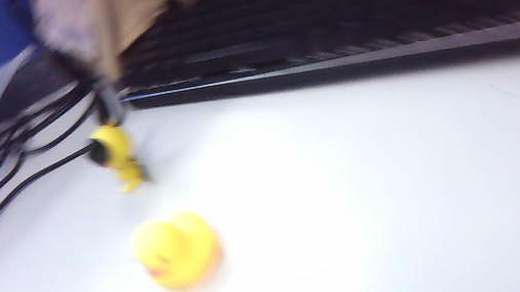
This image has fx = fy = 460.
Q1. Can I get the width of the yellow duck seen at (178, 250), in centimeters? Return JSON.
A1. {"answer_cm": 4.7}

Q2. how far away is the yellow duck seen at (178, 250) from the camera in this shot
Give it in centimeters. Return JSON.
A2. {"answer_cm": 26.3}

